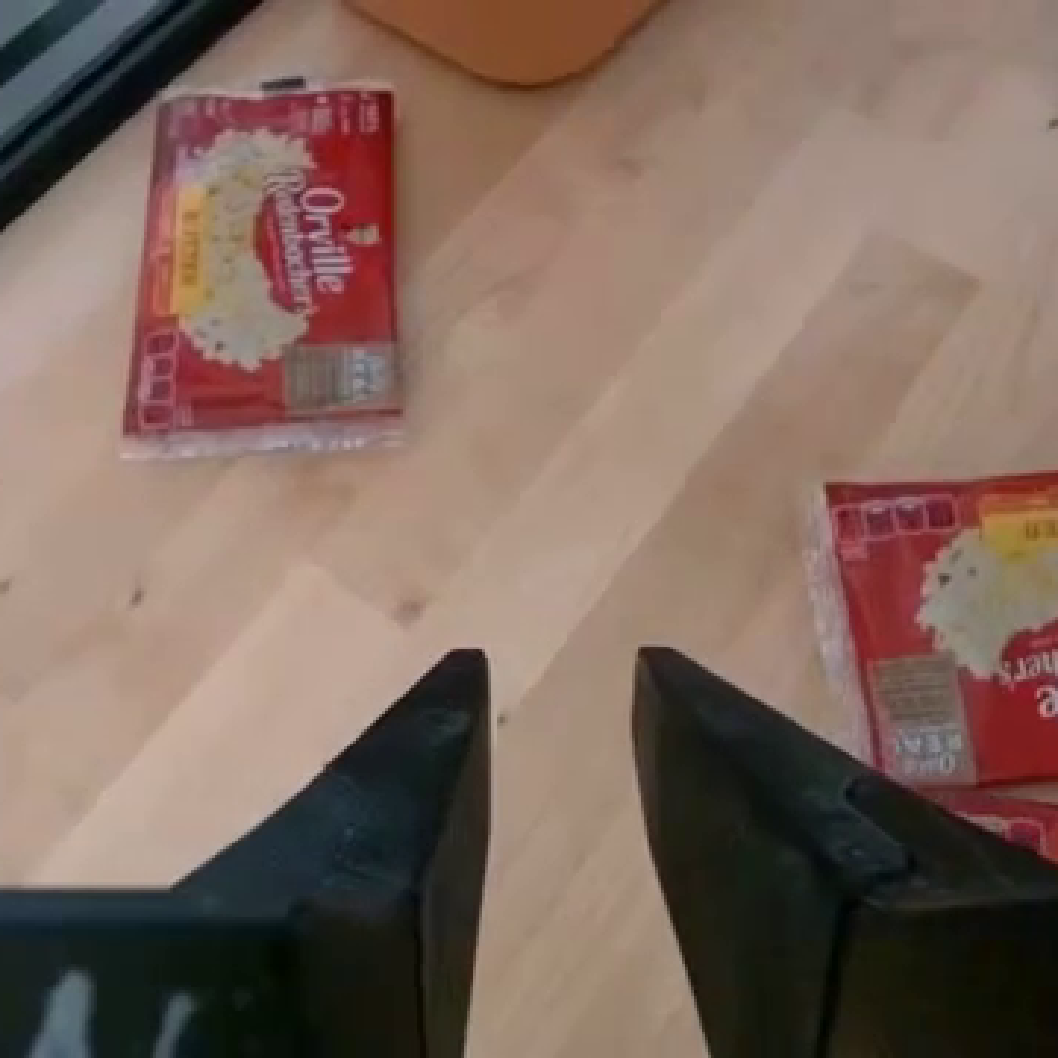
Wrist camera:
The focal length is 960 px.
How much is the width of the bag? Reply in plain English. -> Approximately 102 millimetres.
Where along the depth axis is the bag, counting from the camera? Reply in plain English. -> Approximately 375 millimetres.
